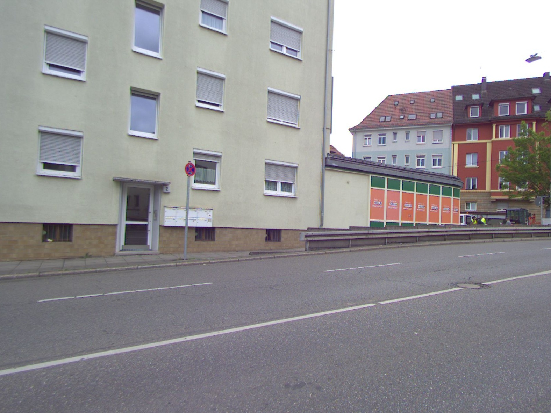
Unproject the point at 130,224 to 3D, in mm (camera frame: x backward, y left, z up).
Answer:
(-13785, 5657, -680)

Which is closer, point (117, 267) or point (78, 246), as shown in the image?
point (117, 267)

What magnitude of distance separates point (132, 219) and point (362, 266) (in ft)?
25.8

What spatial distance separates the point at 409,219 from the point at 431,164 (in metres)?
33.9

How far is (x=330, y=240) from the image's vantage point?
13609mm

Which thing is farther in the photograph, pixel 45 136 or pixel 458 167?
pixel 458 167

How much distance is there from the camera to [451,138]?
4735 cm

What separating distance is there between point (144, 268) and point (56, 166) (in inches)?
177

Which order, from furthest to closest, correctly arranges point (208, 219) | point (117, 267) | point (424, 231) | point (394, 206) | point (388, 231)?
point (394, 206) > point (424, 231) > point (388, 231) > point (208, 219) > point (117, 267)

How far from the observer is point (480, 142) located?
45.8 m

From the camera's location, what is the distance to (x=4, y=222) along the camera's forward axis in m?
10.0

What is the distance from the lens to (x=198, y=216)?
12640 millimetres

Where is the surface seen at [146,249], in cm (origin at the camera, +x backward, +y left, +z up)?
(-1180, 431, -140)

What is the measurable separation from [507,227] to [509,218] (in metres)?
4.64

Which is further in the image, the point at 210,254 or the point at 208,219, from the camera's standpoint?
the point at 208,219

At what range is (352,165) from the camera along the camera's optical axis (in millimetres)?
16417

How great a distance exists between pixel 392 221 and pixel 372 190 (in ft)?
6.87

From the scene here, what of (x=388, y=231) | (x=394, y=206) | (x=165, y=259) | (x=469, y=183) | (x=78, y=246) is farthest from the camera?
(x=469, y=183)

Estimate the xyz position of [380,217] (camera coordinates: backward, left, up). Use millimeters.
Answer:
(-17495, -5434, -521)

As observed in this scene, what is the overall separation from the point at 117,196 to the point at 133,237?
2.43m

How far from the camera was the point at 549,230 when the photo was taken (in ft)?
73.4

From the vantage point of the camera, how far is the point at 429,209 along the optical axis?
19.5 m

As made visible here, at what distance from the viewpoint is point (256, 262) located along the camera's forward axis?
10.1 metres
